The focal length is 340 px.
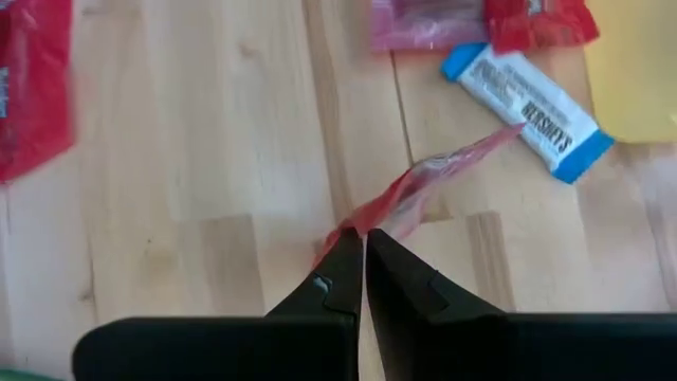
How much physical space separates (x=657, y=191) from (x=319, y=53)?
0.196 m

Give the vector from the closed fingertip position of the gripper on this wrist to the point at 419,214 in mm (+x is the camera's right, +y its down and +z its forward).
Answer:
(32, -5, 72)

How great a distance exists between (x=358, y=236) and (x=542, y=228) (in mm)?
131

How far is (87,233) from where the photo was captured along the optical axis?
181 mm

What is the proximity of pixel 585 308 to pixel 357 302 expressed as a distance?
0.177 m

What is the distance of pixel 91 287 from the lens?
0.180 m

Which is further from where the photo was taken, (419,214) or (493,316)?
(419,214)

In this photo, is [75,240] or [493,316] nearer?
[493,316]

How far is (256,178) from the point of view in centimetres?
18.3

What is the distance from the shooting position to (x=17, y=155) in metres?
0.178

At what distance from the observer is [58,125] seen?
0.180 metres

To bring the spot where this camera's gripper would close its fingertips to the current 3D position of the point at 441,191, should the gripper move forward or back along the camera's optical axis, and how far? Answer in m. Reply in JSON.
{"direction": "forward", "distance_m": 0.074}

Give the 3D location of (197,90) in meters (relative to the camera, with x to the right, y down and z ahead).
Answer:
(-0.076, -0.053, 0.186)

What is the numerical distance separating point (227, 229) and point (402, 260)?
12.4 cm

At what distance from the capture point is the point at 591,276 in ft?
0.595

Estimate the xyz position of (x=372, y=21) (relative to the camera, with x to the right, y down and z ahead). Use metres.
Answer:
(0.018, -0.087, 0.178)

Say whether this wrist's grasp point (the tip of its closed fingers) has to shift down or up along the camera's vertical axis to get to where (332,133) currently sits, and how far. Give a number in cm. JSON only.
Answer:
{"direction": "up", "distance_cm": 4.8}

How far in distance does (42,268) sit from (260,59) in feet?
0.525

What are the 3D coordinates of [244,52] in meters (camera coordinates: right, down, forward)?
(-0.050, -0.074, 0.187)

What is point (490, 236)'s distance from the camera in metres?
0.182

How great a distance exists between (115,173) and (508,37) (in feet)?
0.706

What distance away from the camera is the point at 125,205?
182mm

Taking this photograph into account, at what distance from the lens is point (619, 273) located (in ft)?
0.595

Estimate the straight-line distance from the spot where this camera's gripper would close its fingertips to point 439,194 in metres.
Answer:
0.087

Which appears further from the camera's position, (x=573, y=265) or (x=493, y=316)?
(x=573, y=265)
